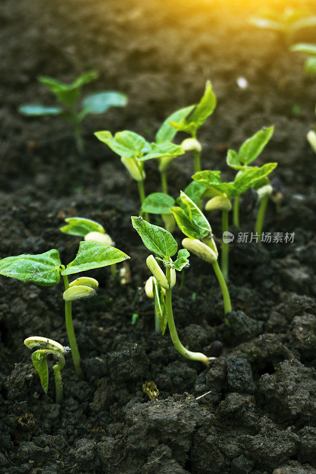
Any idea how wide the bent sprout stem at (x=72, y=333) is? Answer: 0.3 cm.
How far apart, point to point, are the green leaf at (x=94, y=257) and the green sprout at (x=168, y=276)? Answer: 5.0 cm.
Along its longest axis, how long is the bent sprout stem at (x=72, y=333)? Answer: 7.3 cm.
